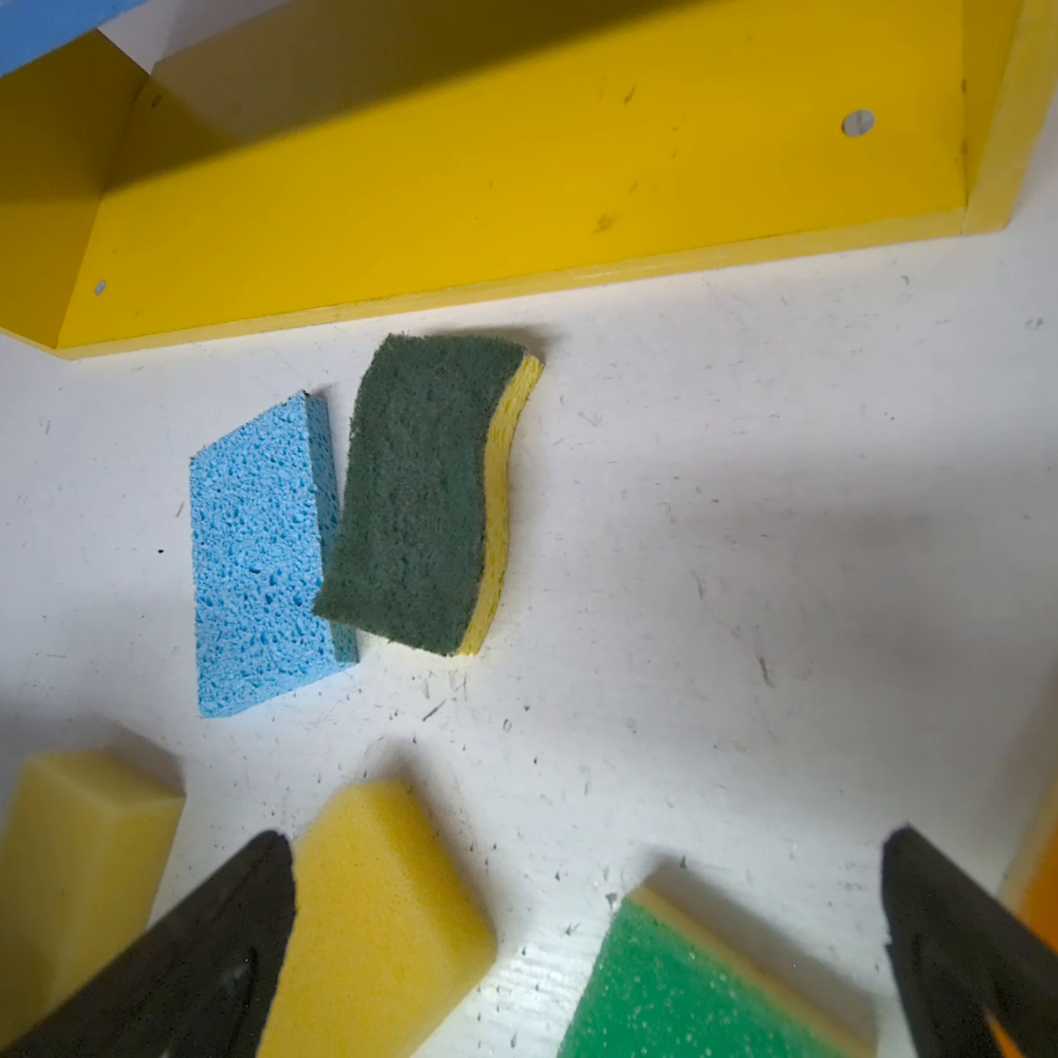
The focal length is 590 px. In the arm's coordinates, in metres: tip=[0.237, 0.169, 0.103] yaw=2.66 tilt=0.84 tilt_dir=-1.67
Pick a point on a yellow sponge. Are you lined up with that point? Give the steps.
Yellow sponge: at (393, 942)
Going straight down, the gripper lands at: (711, 795)
Offset right in the picture ≈ -0.093 m
Offset up in the picture ≈ -0.040 m
Picture right, in the arm's axes = (cos(yaw), sin(yaw)) = (cos(2.66), sin(2.66)) = (-0.886, 0.463)
Picture up, in the arm's axes = (-sin(yaw), cos(yaw)) = (-0.463, -0.886)
Move = offset right × picture right + offset up × picture up = -0.093 × (-0.886, 0.463) + (-0.040) × (-0.463, -0.886) = (0.101, -0.008) m
Target = tip + move = (0.237, 0.169) + (0.101, -0.008) = (0.338, 0.161) m
Distance to move = √(0.101² + (-0.008)²) = 0.101 m
Lined up (within 0.02 m)? 0.101 ≥ 0.02, so no
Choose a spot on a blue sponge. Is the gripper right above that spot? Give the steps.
Blue sponge: at (264, 494)
Going straight down, the gripper lands at: (711, 795)
Offset right in the picture ≈ -0.189 m
Offset up in the picture ≈ 0.109 m
Picture right, in the arm's axes = (cos(yaw), sin(yaw)) = (cos(2.66), sin(2.66)) = (-0.886, 0.463)
Picture up, in the arm's axes = (-sin(yaw), cos(yaw)) = (-0.463, -0.886)
Move = offset right × picture right + offset up × picture up = -0.189 × (-0.886, 0.463) + 0.109 × (-0.463, -0.886) = (0.117, -0.184) m
Target = tip + move = (0.237, 0.169) + (0.117, -0.184) = (0.354, -0.015) m
Distance to move = √(0.117² + (-0.184)²) = 0.218 m
Lined up (within 0.02 m)? 0.218 ≥ 0.02, so no
